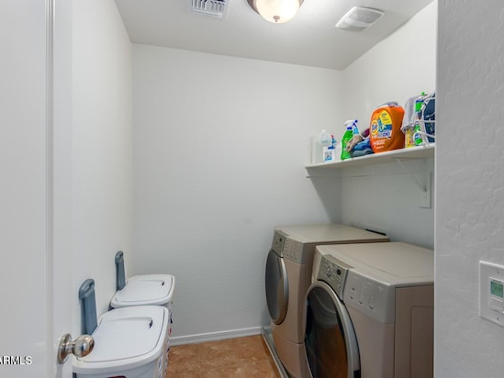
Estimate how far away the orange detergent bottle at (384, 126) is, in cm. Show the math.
Edges: (386, 104), (386, 151)
Physical span: about 27.0 cm
Span in pixels = 151 - 104 = 47 px
Focal length: about 270 px
Depth = focal length * physical span / span in pixels = 270 * 27.0 / 47 = 155.1 cm
